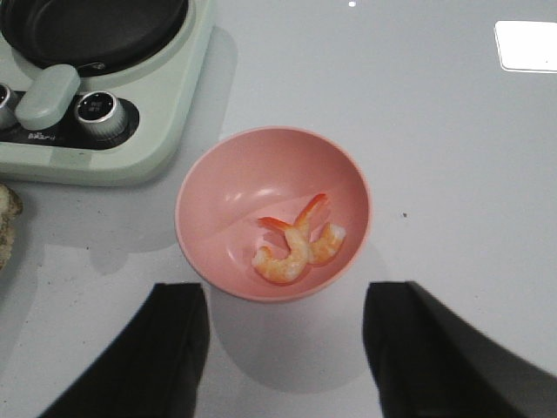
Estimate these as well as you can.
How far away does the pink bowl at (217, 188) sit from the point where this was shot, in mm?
330 mm
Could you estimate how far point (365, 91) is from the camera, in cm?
41.9 cm
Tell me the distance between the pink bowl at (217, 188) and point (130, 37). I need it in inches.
6.5 in
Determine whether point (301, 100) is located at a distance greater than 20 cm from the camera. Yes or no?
Yes
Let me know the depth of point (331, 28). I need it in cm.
46.3 cm
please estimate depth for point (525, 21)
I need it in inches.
17.9 in
